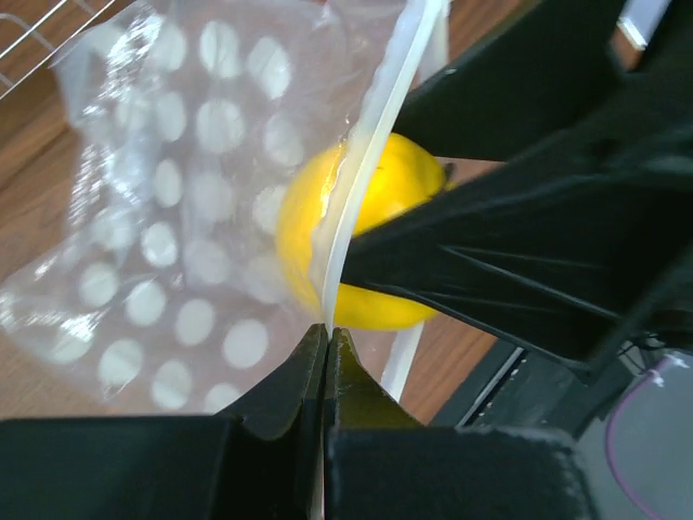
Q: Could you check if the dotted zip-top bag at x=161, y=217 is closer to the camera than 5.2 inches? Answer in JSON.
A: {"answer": false}
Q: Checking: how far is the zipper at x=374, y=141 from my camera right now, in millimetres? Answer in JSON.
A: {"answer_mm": 126}
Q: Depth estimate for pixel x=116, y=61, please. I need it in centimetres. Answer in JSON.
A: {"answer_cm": 30.9}
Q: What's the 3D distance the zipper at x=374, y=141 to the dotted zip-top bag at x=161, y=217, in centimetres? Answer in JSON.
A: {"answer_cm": 23.0}
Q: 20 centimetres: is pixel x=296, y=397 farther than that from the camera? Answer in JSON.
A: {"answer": false}
